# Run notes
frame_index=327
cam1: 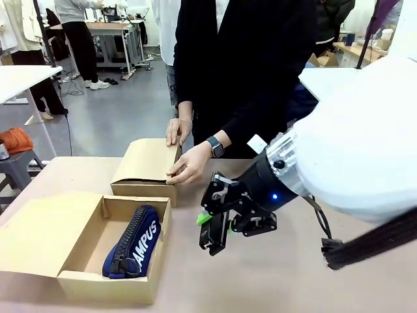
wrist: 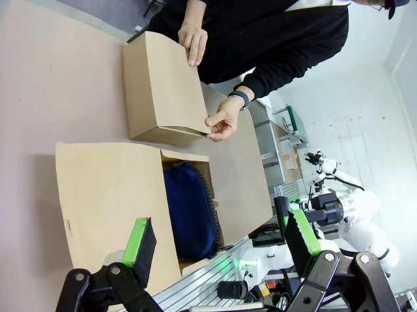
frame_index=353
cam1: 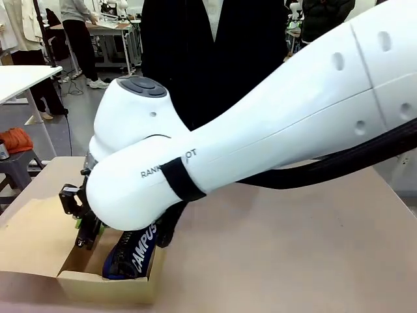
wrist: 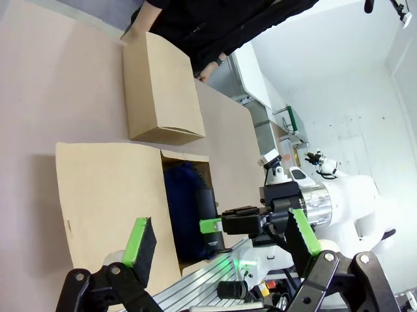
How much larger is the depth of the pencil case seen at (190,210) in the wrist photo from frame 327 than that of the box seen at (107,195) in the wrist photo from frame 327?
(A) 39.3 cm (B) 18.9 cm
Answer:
B
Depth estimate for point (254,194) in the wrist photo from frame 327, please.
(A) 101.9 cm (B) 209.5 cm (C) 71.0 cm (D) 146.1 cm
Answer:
A
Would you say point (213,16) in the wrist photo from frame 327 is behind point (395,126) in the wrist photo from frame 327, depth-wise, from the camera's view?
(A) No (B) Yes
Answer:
A
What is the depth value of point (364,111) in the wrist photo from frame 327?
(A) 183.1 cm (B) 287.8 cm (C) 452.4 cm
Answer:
B
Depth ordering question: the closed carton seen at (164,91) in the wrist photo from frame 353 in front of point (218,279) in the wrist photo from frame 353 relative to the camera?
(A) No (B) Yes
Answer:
B
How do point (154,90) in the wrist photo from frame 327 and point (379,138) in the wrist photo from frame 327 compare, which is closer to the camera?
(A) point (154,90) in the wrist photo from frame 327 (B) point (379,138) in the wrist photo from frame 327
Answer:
A
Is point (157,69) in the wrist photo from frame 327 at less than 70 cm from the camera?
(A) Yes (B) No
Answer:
A
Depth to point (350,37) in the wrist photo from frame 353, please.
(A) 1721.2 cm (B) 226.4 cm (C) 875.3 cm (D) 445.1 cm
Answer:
B
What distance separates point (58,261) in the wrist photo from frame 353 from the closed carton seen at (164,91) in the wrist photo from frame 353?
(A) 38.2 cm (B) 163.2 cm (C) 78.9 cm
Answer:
A
